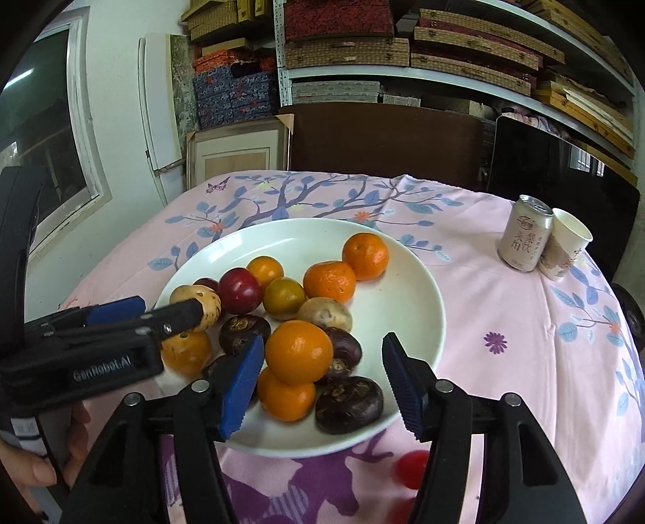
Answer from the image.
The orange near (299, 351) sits 123 mm from the camera.
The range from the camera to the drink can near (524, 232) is 230 mm.
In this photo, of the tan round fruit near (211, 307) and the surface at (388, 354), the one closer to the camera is the surface at (388, 354).
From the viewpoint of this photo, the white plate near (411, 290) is 220 mm away.
